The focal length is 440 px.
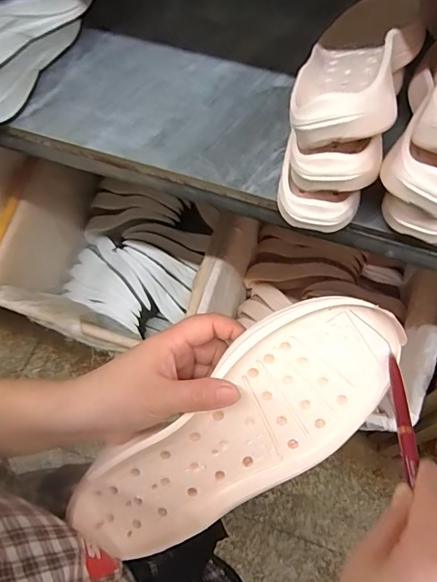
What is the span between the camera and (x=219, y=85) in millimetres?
581

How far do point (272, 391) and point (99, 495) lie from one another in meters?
0.153

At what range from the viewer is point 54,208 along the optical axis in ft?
3.900

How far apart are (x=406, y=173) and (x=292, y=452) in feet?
0.804

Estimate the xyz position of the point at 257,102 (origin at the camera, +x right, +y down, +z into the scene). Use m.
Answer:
(0.049, -0.223, 0.559)

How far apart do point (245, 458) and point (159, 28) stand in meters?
0.657

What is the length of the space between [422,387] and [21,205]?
92.4cm

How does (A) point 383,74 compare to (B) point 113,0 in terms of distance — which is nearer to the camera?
(A) point 383,74

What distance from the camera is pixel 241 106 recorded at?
0.562 m

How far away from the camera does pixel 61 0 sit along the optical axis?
562 millimetres

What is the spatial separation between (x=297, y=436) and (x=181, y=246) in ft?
3.026

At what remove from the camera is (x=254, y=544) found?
1.141 metres

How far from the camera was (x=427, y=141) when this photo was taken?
348mm

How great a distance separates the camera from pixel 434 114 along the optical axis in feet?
1.120

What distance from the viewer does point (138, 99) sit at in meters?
0.579

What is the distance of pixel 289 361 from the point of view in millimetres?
300

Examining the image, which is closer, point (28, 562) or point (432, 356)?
point (28, 562)

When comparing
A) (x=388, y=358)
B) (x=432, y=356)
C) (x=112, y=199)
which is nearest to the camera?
(x=388, y=358)

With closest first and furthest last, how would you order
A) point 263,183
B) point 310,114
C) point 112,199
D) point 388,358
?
point 388,358 → point 310,114 → point 263,183 → point 112,199

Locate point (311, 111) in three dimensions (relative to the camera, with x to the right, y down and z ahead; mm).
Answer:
(72, -136, 353)

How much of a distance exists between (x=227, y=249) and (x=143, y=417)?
66.5 centimetres

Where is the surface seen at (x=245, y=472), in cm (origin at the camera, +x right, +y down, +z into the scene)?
(2.0, 13.2, 31.1)

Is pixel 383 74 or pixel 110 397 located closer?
pixel 110 397
